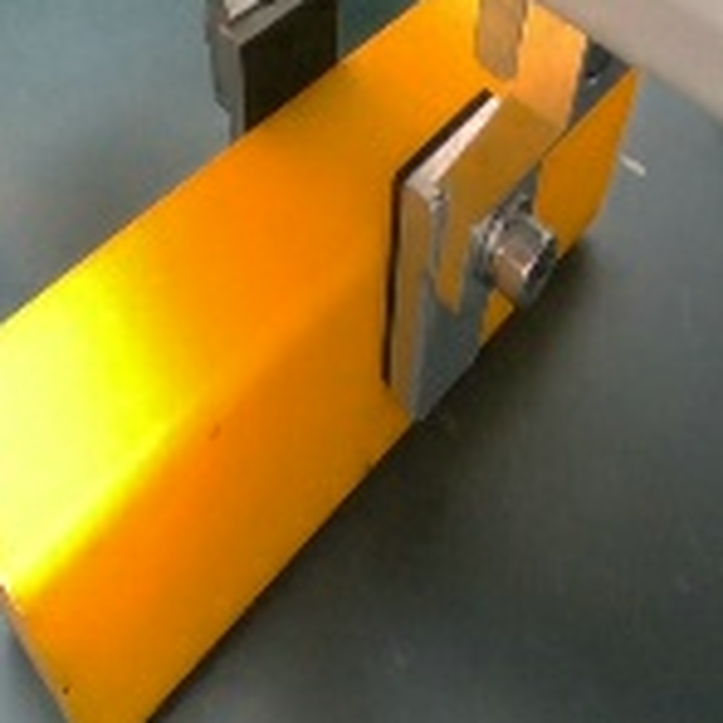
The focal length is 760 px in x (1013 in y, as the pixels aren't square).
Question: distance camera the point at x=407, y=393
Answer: approx. 15.3 cm

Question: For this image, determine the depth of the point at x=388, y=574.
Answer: approx. 15.0 cm

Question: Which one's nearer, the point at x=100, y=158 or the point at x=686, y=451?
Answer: the point at x=686, y=451

